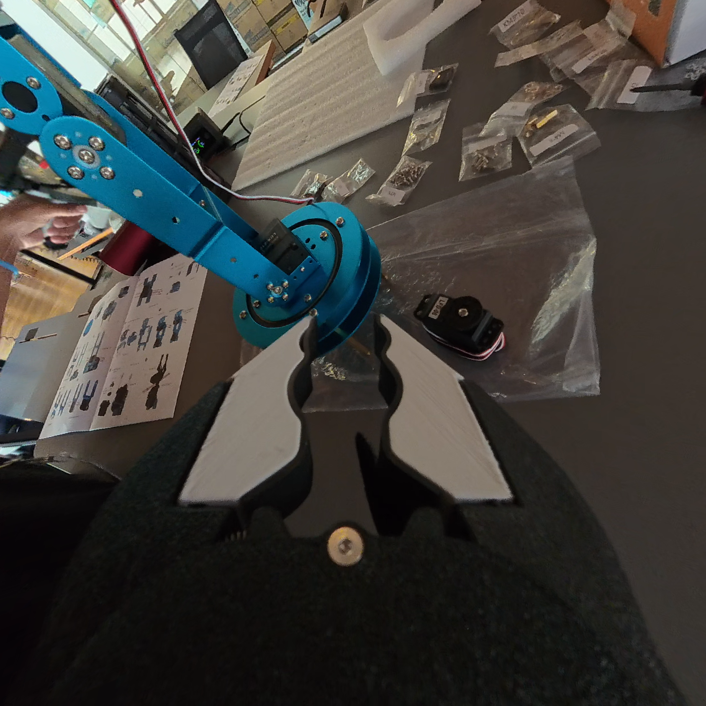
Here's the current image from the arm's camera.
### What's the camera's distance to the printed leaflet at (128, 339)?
In camera coordinates, the printed leaflet at (128, 339) has a depth of 50 centimeters.

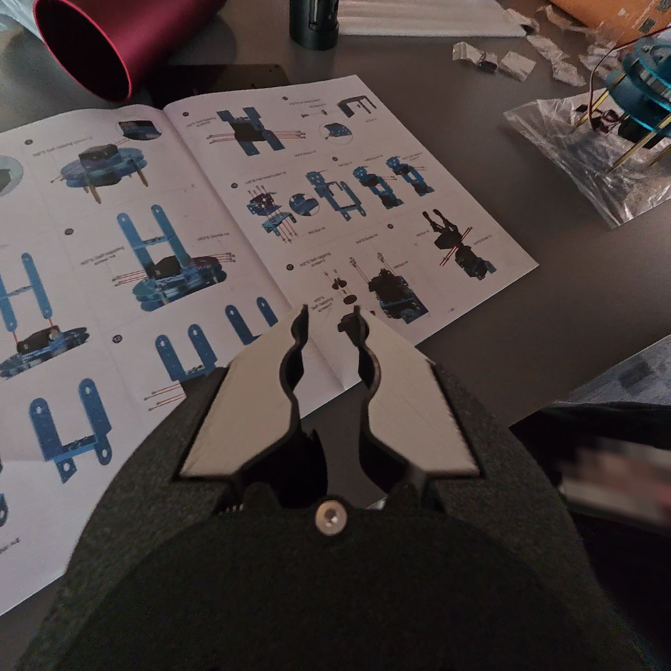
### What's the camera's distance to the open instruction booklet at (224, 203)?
In camera coordinates, the open instruction booklet at (224, 203) has a depth of 21 centimeters.

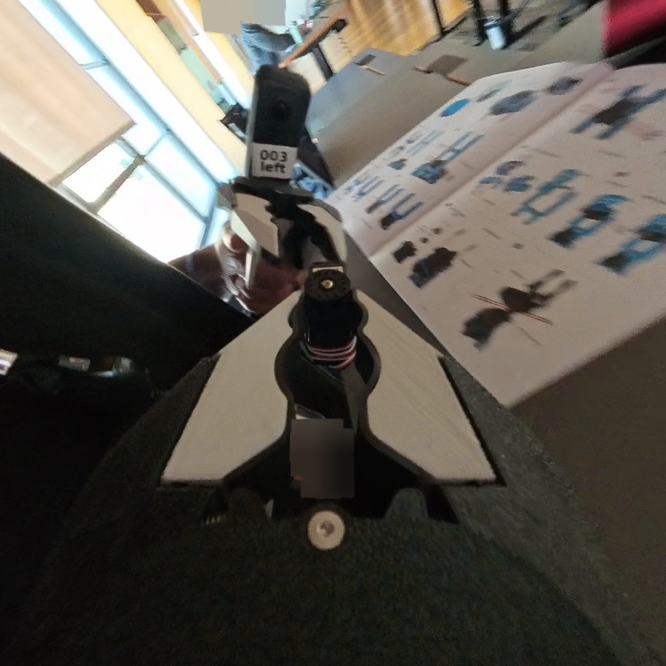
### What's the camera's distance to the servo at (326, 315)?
In camera coordinates, the servo at (326, 315) has a depth of 14 centimeters.

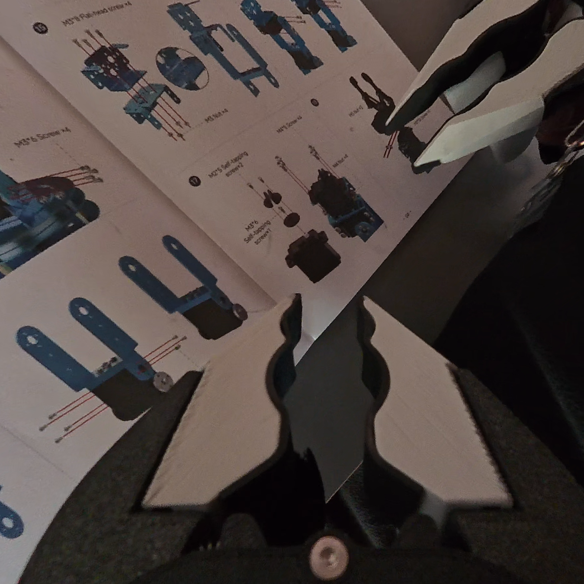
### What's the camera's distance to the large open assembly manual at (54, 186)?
In camera coordinates, the large open assembly manual at (54, 186) has a depth of 16 centimeters.

